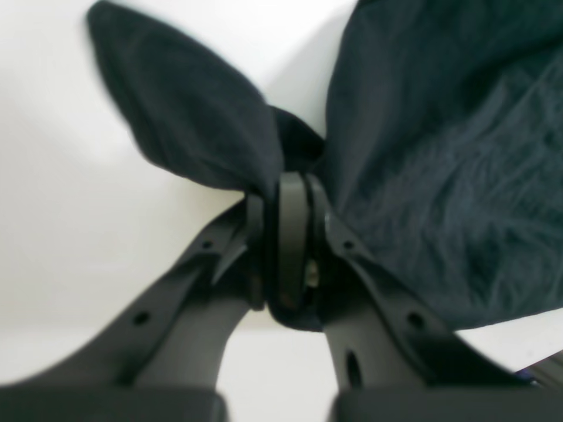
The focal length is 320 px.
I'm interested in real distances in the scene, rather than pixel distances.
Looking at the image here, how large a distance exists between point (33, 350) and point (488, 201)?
285mm

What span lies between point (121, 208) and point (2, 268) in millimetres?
70

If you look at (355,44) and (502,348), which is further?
(502,348)

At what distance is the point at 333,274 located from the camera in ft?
0.293

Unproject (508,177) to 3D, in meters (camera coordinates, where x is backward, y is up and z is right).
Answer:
(-0.199, 0.021, 0.144)

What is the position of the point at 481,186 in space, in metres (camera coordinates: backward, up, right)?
(-0.195, 0.015, 0.123)

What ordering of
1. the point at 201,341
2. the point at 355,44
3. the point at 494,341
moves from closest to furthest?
the point at 201,341 < the point at 355,44 < the point at 494,341

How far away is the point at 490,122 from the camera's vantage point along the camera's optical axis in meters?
0.183

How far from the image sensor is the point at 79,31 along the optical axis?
16.2 cm

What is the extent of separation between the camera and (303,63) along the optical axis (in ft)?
0.600

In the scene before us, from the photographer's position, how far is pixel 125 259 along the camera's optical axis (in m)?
0.180

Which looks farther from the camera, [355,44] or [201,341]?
[355,44]

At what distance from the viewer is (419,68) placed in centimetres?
17.3

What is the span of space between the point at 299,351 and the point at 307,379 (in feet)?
0.072

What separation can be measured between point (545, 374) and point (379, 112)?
0.387 metres

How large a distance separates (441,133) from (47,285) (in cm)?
23.2

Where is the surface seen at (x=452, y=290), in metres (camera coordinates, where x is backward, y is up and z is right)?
(-0.198, -0.050, 0.107)

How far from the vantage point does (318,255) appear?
97 mm

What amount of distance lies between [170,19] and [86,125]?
7.1 centimetres

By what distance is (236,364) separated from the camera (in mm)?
204

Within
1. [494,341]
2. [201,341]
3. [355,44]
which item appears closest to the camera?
[201,341]

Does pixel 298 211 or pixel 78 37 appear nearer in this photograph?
pixel 298 211

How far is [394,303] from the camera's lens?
0.219 ft
